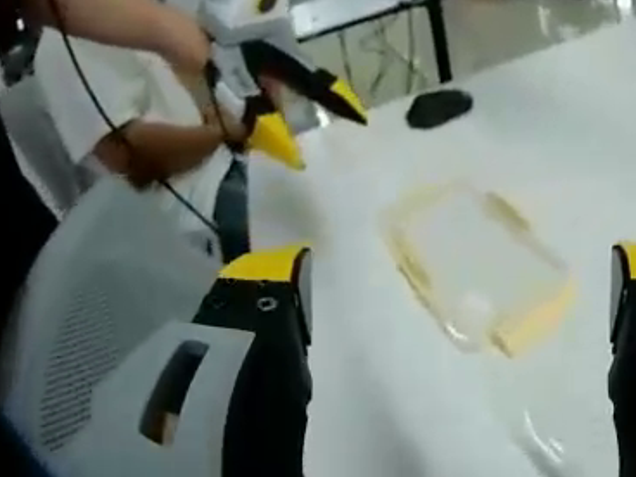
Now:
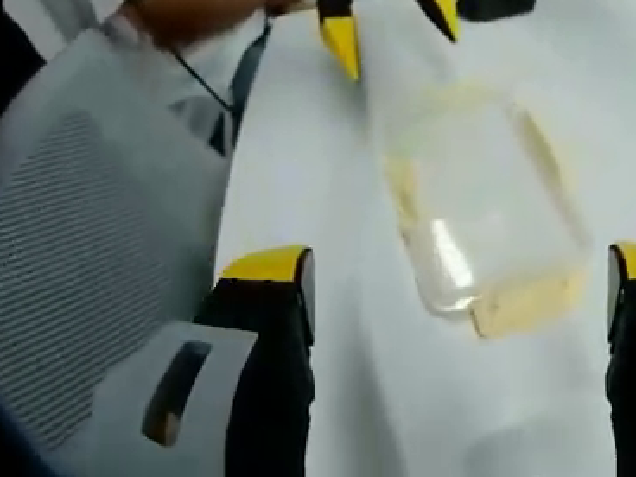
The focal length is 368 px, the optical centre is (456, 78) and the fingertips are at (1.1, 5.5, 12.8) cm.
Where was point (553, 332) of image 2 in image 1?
[553, 349]
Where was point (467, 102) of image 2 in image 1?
[438, 195]
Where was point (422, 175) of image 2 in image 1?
[421, 255]
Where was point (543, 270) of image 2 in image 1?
[534, 298]
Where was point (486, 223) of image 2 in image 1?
[481, 276]
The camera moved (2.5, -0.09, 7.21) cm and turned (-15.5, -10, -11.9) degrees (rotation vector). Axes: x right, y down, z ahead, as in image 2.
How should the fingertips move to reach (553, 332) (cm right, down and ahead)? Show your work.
Match in image 1: (553, 349)
Lens distortion: too large to triangulate
Estimated depth ≈ 16.0 cm
Right of the camera ≈ 5.3 cm
Down from the camera ≈ 13.9 cm
Offset = (right, down, depth) − fingertips = (5.3, 13.9, 16.0) − (1.1, 5.5, 12.8) = (4.2, 8.4, 3.2) cm
Would the fingertips close on that exact spot? no
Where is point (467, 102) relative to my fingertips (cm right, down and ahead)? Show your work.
Match in image 1: (438, 195)
Lens distortion: small
Corrected for the turn = (438, 195) rotated by (15.5, 10, 11.9) degrees = (489, 93)
Disparity in x = 489 − 467 = 22 px
Pixels from centre = 489 − 456 = 33 px
Depth = (focal length × move right − pixels from centre × move ahead) ÷ disparity = (368 × 2.5 − 33 × 7.21) ÷ 22 = (920 − 237.93) ÷ 22 = 682.07 ÷ 22 = 31.0 cm
Right of the camera = (x − centre x) × depth ÷ focal length = (467 − 456) × 31.0 ÷ 368 = 0.9 cm
Down from the camera = (y − centre y) × depth ÷ focal length = (102 − 78) × 31.0 ÷ 368 = 2.0 cm
Offset = (right, down, depth) − fingertips = (0.9, 2.0, 31.0) − (1.1, 5.5, 12.8) = (-0.2, -3.5, 18.2) cm
Would the fingertips close on that exact spot? no
